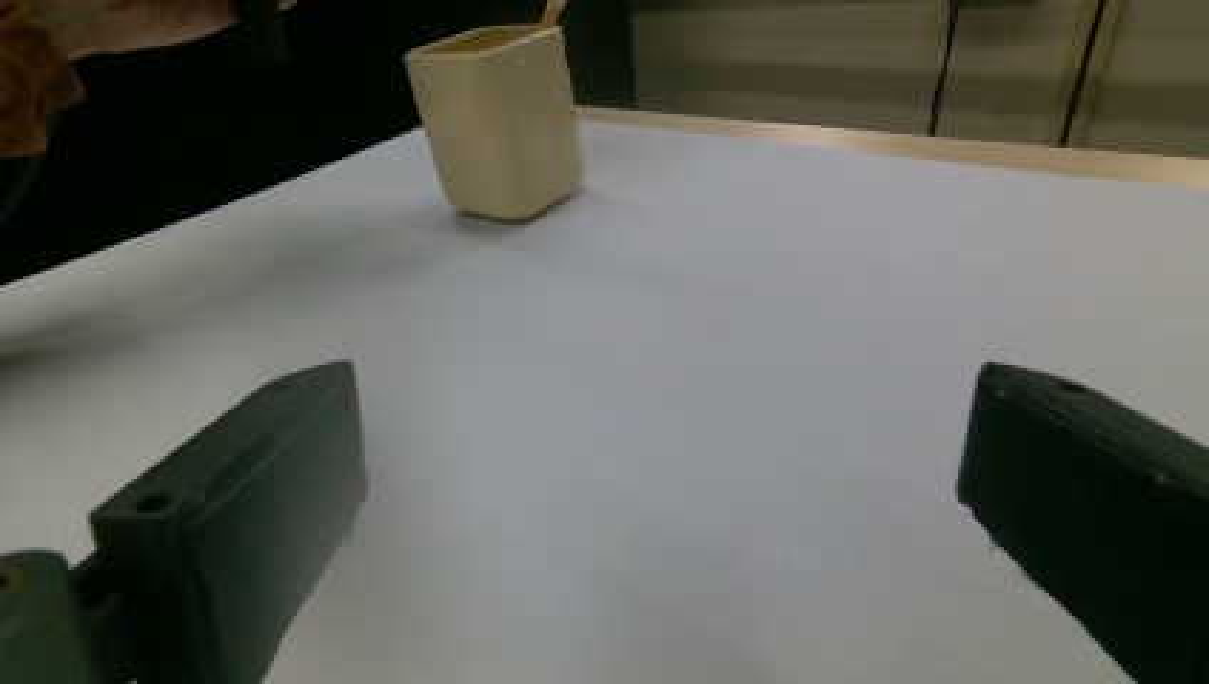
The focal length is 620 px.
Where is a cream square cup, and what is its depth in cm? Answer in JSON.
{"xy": [489, 75], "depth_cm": 36.0}
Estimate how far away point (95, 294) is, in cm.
43.5
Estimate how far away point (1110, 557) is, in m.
0.066
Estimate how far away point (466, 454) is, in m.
0.245
